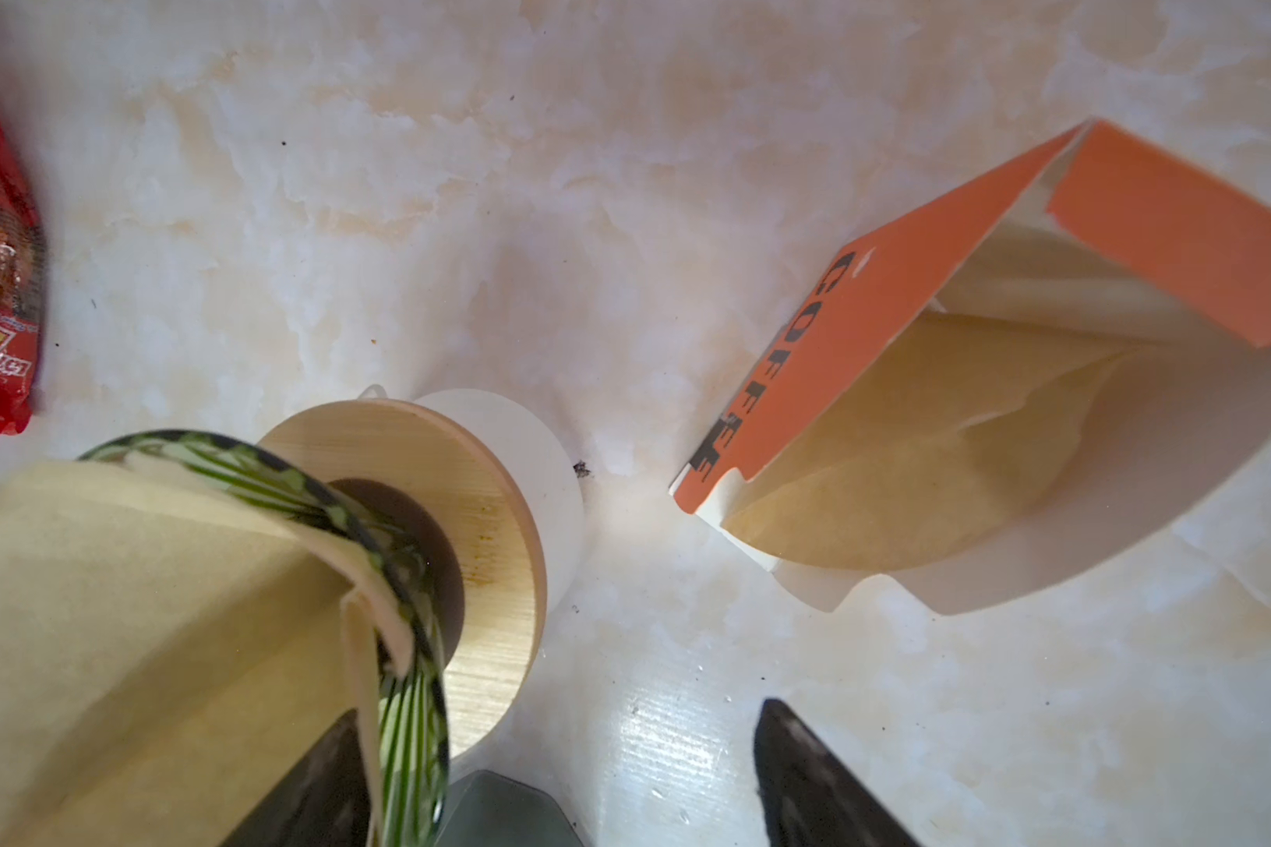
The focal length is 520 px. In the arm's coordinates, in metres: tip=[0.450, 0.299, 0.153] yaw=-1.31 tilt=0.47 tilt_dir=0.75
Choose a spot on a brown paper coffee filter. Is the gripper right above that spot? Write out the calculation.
Brown paper coffee filter: pixel (144, 638)
Spot straight below the gripper: (630, 538)
Offset right in the picture ~ -0.089 m
Offset up in the picture ~ 0.009 m (as if seen from straight overhead; perspective puts the point's pixel below the landing spot)
Picture right, in the arm's axes = (cos(yaw), sin(yaw)) = (cos(-1.31), sin(-1.31)) = (0.258, -0.966)
Picture up, in the arm's axes = (-sin(yaw), cos(yaw)) = (0.966, 0.258)
Move = offset right * picture right + offset up * picture up = -0.089 * (0.258, -0.966) + 0.009 * (0.966, 0.258) = (-0.014, 0.088) m
New position = tip + move = (0.450, 0.299) + (-0.014, 0.088) = (0.436, 0.387) m
Length of the move = sqrt((-0.014)**2 + 0.088**2) = 0.089 m
Lined up (within 0.02 m)? 0.089 >= 0.02, so no
